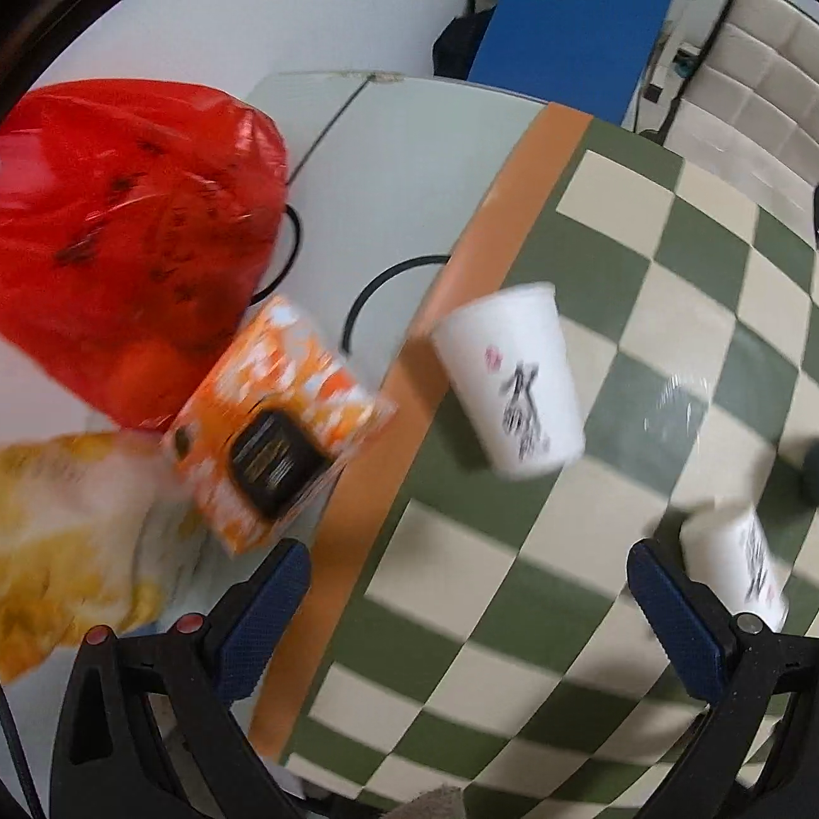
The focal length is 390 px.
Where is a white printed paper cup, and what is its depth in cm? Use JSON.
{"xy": [511, 381], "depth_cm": 18.3}
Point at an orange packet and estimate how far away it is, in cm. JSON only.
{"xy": [274, 429], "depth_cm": 19.8}
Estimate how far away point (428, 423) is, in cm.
24.3
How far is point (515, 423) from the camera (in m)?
0.188
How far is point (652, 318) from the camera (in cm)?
23.8
